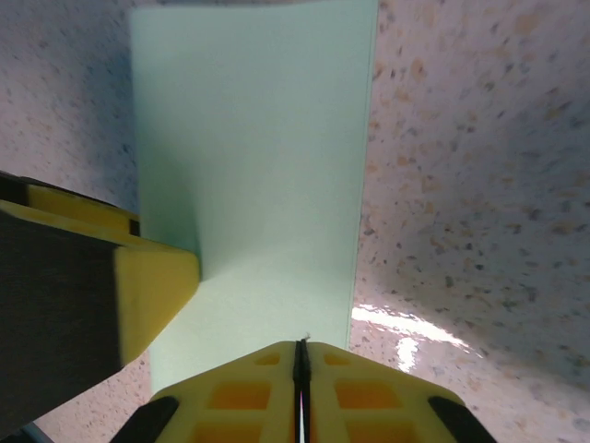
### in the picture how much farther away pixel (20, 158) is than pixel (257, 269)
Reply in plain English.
The distance from the camera to pixel (20, 158) minus the distance to pixel (257, 269) comes out to 4.3 in.

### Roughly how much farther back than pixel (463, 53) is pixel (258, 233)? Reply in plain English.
From the viewpoint, pixel (258, 233) is farther than pixel (463, 53) by approximately 1.9 in.

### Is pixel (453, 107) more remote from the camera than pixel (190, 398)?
yes

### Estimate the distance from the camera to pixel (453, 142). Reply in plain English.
Pixel (453, 142) sits 3.6 in from the camera.

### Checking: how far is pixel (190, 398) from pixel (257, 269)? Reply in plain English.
The distance from pixel (190, 398) to pixel (257, 269) is 3.0 in.

